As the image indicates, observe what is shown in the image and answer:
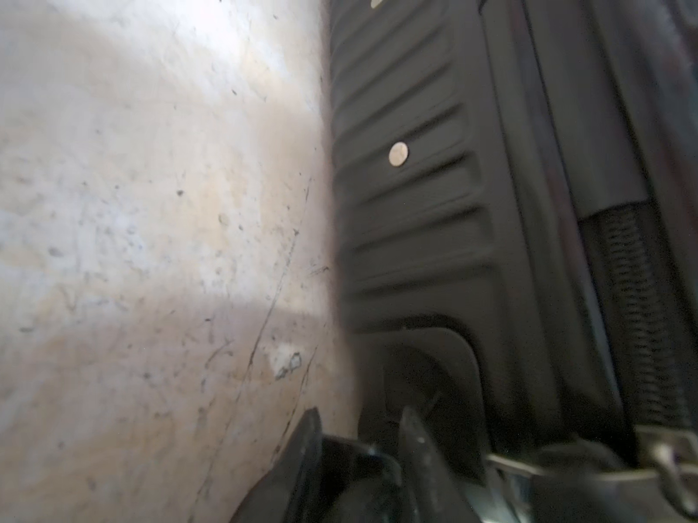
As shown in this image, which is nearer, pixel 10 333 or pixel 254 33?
pixel 10 333

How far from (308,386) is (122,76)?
0.124 meters

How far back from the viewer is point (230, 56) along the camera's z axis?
0.423ft

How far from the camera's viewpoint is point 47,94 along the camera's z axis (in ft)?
0.253

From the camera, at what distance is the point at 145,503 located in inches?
3.07

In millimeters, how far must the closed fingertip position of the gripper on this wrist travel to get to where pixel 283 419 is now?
37

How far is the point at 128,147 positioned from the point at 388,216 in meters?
0.098

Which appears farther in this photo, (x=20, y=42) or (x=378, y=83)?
(x=378, y=83)

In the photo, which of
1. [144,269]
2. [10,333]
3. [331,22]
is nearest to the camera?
[10,333]

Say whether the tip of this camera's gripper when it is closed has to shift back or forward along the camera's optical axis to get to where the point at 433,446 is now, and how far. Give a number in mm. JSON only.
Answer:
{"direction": "back", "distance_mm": 20}

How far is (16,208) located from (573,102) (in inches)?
5.92

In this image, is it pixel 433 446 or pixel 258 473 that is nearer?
pixel 433 446

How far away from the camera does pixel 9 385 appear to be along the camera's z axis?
63mm

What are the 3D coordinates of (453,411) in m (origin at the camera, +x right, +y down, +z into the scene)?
(0.040, 0.053, 0.110)

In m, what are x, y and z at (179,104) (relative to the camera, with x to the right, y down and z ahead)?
(-0.060, -0.052, 0.106)

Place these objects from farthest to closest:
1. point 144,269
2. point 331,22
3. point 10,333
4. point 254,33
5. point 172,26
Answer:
point 331,22
point 254,33
point 172,26
point 144,269
point 10,333

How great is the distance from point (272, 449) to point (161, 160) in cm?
10.3

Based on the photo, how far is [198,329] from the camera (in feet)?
0.317

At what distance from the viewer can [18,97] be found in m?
0.073

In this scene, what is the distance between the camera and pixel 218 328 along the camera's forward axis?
0.102 m

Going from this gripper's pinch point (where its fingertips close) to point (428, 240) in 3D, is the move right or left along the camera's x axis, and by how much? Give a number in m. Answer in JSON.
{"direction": "right", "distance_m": 0.030}

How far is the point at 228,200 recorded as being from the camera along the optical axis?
11.5 centimetres

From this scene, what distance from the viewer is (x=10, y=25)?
0.074 meters

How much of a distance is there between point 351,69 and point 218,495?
0.201 m

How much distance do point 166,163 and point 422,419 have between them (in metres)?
0.129

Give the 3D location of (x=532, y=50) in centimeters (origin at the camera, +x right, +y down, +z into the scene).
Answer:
(6.5, -7.0, 10.1)

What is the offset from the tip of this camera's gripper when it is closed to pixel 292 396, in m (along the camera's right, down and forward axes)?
(-0.026, 0.003, 0.028)
